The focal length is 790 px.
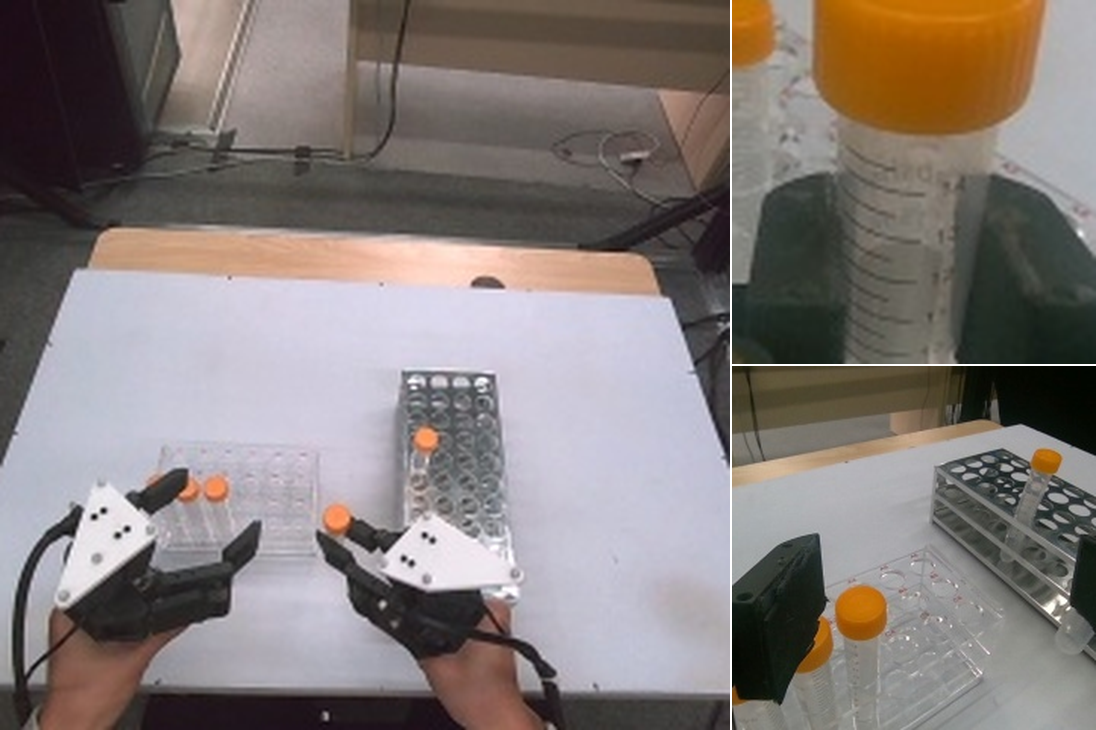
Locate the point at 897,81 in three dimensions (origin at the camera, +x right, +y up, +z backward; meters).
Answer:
(-0.001, 0.008, -0.062)

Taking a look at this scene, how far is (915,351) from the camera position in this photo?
0.096 meters

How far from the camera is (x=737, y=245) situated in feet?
0.715

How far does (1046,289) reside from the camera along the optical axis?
0.078 meters

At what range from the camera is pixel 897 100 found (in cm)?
6.3

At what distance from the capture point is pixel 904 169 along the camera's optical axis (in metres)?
0.071

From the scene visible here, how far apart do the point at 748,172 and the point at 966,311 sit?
0.136 meters

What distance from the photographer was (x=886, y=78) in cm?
6.2

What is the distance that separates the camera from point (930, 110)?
0.213 feet

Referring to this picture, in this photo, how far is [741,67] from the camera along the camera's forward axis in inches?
7.45

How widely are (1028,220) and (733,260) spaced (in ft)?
0.501

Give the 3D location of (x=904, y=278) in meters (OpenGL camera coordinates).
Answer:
(-0.001, -0.010, -0.085)

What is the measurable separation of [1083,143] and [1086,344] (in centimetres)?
30.3

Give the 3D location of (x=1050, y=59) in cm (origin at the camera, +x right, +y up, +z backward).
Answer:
(7.0, 6.3, -43.1)

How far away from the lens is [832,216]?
0.086 m
